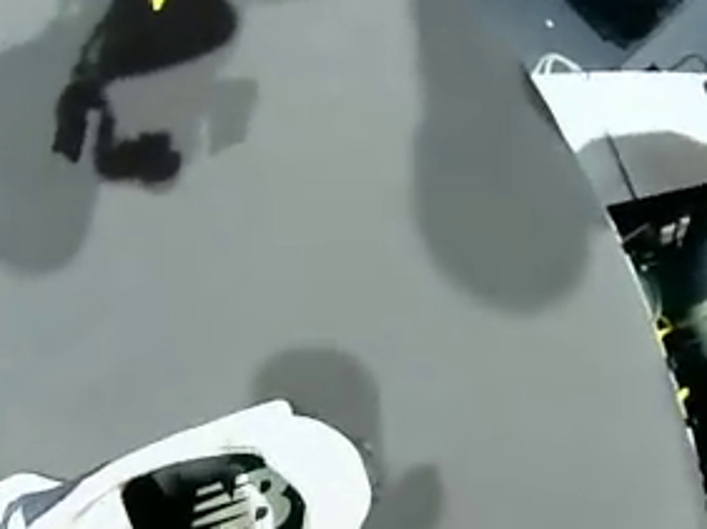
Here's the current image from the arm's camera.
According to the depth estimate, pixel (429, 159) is 349 mm from the camera.
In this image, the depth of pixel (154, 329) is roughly 281 mm.
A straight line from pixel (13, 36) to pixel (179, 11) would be 139 mm long.
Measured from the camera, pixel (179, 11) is 364 mm away.
